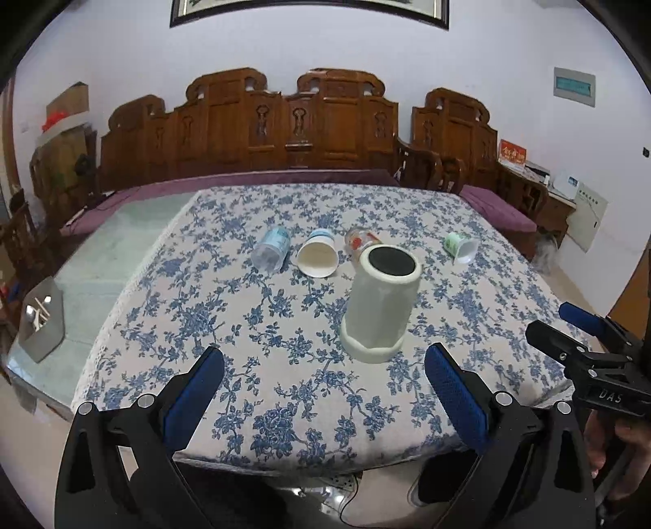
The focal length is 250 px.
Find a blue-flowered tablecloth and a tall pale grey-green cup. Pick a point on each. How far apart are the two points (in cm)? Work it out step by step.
Blue-flowered tablecloth: pixel (228, 326), depth ≈ 34.6 cm
Tall pale grey-green cup: pixel (381, 309), depth ≈ 25.8 cm
Gap across the image ≈ 20.6 cm
Depth gap = 34.6 − 25.8 = 8.8 cm
Total distance = √(gap across the image² + depth gap²) = √(20.6² + 8.8²) = 22.4 cm
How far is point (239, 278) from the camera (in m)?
0.433
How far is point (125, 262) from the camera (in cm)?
45.9
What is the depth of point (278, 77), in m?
1.127
